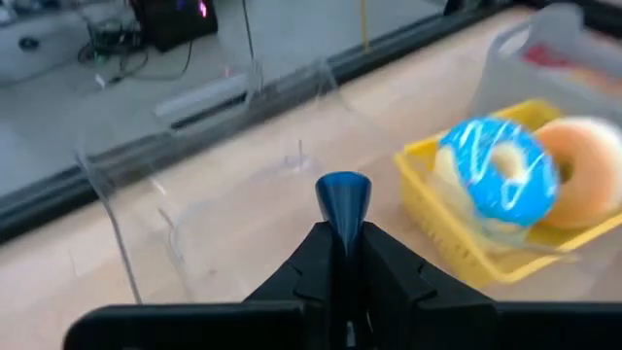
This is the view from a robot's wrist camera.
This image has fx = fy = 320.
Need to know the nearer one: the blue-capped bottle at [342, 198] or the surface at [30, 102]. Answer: blue-capped bottle at [342, 198]
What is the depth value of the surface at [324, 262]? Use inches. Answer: 2.9
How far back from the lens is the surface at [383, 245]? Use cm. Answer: 8.5
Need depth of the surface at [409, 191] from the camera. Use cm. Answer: 24.5
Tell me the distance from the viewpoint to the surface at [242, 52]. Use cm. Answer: 200.7
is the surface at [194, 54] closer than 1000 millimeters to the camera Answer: no
